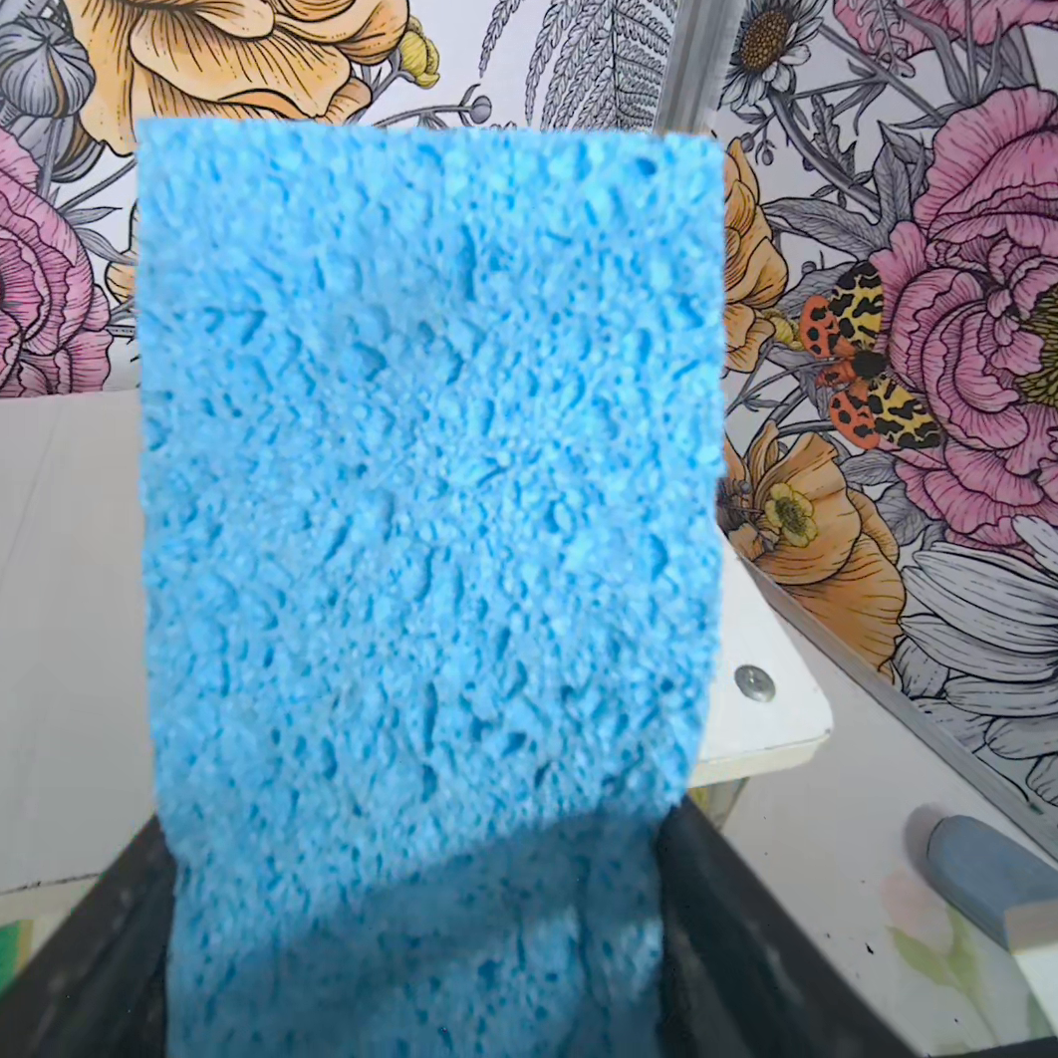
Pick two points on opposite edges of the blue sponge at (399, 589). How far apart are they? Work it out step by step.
Real size ≈ 6.9 cm
Edges: (147, 589), (718, 589)
Size in pixels = 718 - 147 = 571 px
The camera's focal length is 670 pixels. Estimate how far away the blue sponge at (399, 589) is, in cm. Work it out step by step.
Distance = focal length × real size / size in pixels = 670 × 6.9 / 571 = 8.1 cm
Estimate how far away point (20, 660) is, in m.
0.216
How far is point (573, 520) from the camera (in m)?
0.080
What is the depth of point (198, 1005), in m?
0.076
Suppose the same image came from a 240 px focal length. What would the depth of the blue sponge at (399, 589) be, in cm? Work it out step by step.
Distance = focal length × real size / size in pixels = 240 × 6.9 / 571 = 2.9 cm
